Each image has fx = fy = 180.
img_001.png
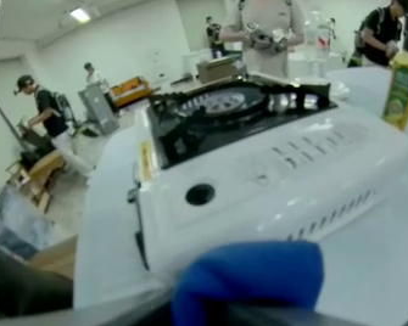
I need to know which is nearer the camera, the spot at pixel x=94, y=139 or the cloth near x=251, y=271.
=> the cloth near x=251, y=271
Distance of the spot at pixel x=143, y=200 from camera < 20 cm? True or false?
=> true
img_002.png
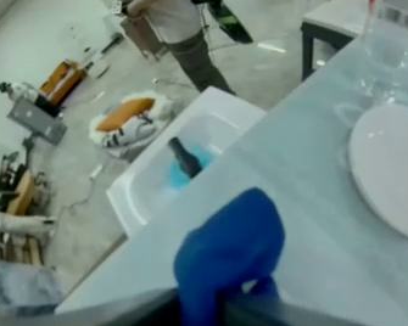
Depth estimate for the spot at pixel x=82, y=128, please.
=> 274.5 cm
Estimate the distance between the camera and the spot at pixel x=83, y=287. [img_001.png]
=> 16.3 cm
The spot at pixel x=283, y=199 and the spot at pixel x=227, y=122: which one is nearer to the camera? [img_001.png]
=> the spot at pixel x=283, y=199
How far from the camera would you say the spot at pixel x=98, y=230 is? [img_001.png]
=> 23.1 cm
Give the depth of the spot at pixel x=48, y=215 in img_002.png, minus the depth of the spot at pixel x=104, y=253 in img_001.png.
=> 187.6 cm
